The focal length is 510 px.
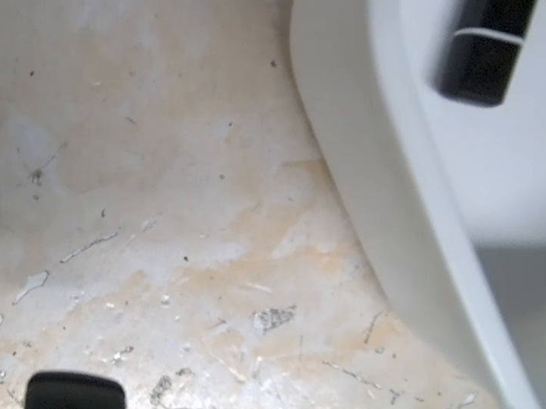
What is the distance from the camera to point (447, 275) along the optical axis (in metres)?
0.120

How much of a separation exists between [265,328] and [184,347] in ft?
0.091

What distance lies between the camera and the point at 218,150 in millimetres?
167

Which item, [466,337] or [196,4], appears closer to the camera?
[466,337]

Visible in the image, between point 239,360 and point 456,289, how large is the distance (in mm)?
82

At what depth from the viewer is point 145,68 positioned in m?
0.155

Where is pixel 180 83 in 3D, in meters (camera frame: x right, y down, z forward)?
(-0.029, -0.035, 0.160)

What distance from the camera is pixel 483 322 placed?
122 mm

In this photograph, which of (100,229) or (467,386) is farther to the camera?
(467,386)

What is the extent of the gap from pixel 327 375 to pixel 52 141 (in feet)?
0.389

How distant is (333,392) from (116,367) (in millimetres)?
75

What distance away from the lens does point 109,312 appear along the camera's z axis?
161 mm

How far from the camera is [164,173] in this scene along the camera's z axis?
6.37 inches

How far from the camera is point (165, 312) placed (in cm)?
16.8

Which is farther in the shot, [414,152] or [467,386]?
[467,386]

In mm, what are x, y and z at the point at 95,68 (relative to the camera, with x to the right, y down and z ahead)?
(-53, -40, 150)

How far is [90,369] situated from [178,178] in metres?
0.067

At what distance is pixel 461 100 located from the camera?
0.595ft

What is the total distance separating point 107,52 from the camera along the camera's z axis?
15.1 centimetres

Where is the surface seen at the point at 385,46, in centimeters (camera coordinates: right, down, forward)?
(1.8, -2.6, 10.7)

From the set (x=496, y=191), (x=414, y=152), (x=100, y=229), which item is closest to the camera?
(x=414, y=152)

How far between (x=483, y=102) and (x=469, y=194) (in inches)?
1.13

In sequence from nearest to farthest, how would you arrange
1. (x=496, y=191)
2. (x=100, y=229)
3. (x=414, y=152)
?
(x=414, y=152)
(x=100, y=229)
(x=496, y=191)
